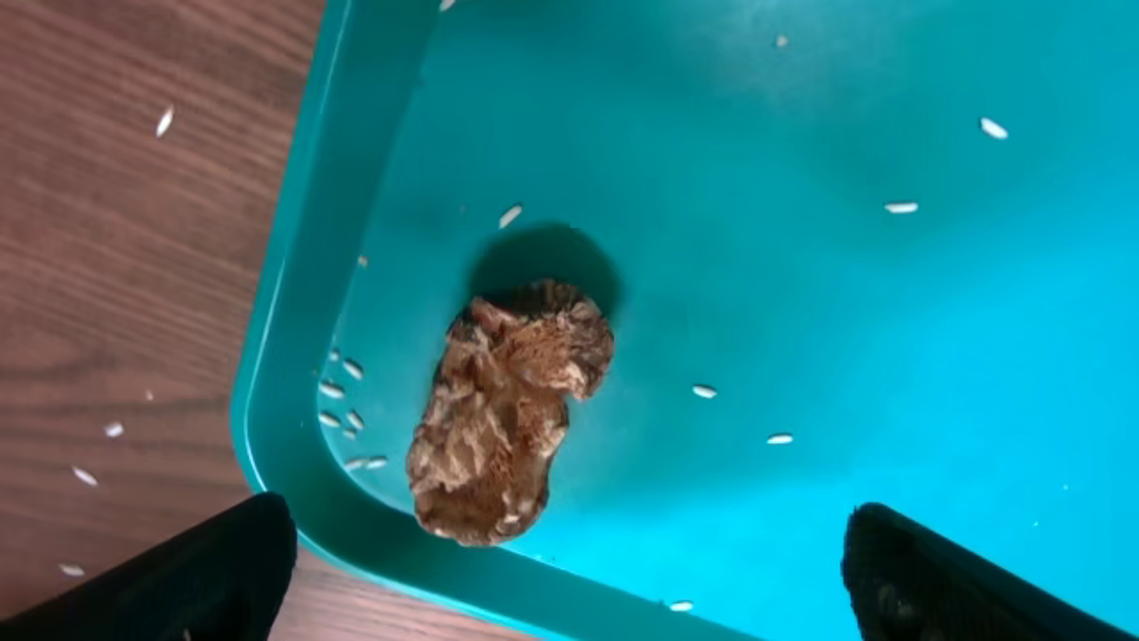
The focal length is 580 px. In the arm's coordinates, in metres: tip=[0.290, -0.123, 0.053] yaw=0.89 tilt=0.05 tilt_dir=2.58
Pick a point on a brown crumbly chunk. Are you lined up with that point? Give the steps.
Brown crumbly chunk: at (527, 355)
Going straight down, the gripper lands at: (569, 394)
Error right in the image ~ -0.010 m
Error up in the image ~ 0.007 m
Image right, in the arm's axes = (cos(yaw), sin(yaw)) = (cos(0.89), sin(0.89)) = (0.629, 0.777)
Image up, in the arm's axes = (-sin(yaw), cos(yaw)) = (-0.777, 0.629)
Move = error right * image right + error up * image up = -0.010 * (0.629, 0.777) + 0.007 * (-0.777, 0.629) = (-0.012, -0.003) m
Target = tip + move = (0.290, -0.123) + (-0.012, -0.003) = (0.278, -0.126) m
Distance to move = sqrt((-0.012)**2 + (-0.003)**2) = 0.012 m
Lined up (within 0.02 m)? 0.012 < 0.02, so yes
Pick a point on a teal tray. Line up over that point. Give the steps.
Teal tray: at (915, 337)
Going straight down, the gripper lands at: (569, 394)
Error right in the image ~ 0.087 m
Error up in the image ~ 0.009 m
Image right, in the arm's axes = (cos(yaw), sin(yaw)) = (cos(0.89), sin(0.89)) = (0.629, 0.777)
Image up, in the arm's axes = (-sin(yaw), cos(yaw)) = (-0.777, 0.629)
Move = error right * image right + error up * image up = 0.087 * (0.629, 0.777) + 0.009 * (-0.777, 0.629) = (0.048, 0.073) m
Target = tip + move = (0.290, -0.123) + (0.048, 0.073) = (0.338, -0.050) m
Distance to move = sqrt(0.048**2 + 0.073**2) = 0.087 m
Already lined up (within 0.02 m)? 0.087 >= 0.02, so no
